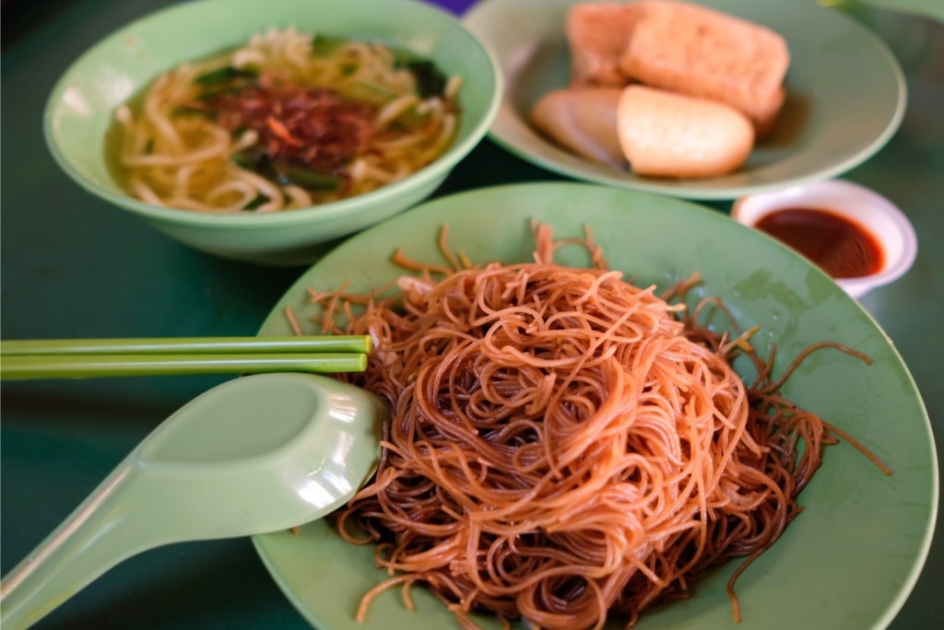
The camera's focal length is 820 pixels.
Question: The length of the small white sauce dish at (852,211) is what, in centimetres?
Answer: Somewhere around 6.8 centimetres.

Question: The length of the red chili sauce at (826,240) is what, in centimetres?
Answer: Somewhere around 4.7 centimetres.

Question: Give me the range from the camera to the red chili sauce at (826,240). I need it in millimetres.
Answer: It's about 304 millimetres away.

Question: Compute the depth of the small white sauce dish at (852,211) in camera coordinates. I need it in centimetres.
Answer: About 31.0 centimetres from the camera.

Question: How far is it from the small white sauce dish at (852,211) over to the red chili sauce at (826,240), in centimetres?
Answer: It comes to 1.8 centimetres.

